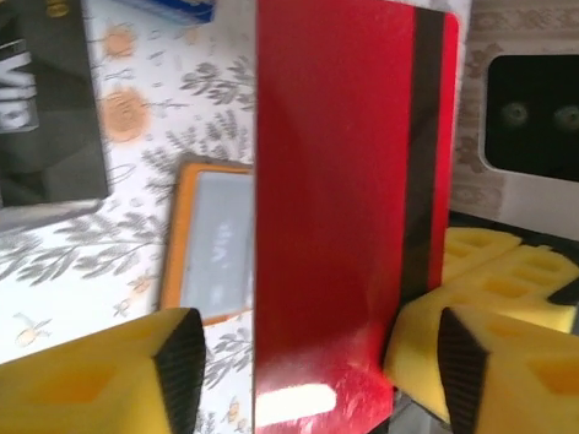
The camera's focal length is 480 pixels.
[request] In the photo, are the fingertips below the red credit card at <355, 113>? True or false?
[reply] true
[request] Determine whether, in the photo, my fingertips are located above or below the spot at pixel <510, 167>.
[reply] below
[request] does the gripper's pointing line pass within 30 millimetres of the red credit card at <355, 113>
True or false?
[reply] false
